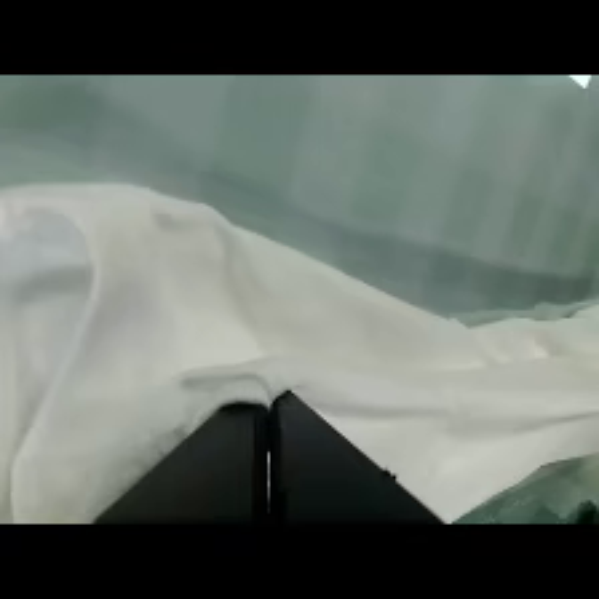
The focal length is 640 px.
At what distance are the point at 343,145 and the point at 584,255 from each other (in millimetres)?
308

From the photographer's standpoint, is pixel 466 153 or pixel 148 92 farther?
pixel 466 153

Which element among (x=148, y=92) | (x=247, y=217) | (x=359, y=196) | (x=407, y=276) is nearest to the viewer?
(x=148, y=92)

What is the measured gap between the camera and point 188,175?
0.208m

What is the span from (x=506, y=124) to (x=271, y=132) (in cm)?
17.2

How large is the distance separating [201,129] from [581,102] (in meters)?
0.293

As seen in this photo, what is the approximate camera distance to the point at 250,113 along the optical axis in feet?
0.716

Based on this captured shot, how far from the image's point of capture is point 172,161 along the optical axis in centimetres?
20.3

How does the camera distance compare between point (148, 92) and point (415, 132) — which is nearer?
point (148, 92)

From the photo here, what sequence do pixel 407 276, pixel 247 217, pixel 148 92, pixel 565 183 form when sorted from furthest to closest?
pixel 565 183, pixel 407 276, pixel 247 217, pixel 148 92

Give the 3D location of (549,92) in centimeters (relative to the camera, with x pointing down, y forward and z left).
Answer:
(-12.3, 36.3, -15.3)

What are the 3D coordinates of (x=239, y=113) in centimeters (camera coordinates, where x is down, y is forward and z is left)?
(-6.6, 21.5, 1.3)

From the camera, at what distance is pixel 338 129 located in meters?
0.251

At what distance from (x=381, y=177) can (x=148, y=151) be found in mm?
119

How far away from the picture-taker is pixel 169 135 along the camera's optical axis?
0.653 feet

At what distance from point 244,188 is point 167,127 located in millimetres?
39

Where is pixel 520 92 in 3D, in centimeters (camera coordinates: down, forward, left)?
(-11.6, 34.0, -12.8)

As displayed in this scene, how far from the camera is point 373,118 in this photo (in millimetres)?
263

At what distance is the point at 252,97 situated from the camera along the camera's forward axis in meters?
0.217

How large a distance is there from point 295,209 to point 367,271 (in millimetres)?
61

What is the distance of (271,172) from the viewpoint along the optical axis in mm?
234

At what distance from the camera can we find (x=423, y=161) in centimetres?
29.8
